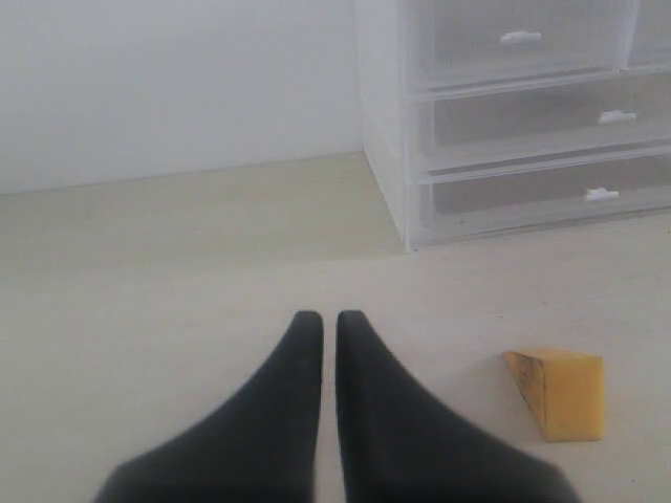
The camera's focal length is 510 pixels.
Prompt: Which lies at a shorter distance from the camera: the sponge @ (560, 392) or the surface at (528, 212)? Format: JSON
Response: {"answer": "sponge @ (560, 392)"}

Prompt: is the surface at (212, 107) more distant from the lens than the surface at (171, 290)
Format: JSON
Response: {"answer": true}

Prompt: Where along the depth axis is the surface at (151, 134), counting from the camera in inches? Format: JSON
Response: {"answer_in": 25.5}

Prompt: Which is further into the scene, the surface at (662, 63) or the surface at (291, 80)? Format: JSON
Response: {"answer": "surface at (291, 80)"}

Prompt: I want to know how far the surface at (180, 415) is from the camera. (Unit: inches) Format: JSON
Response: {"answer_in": 13.6}

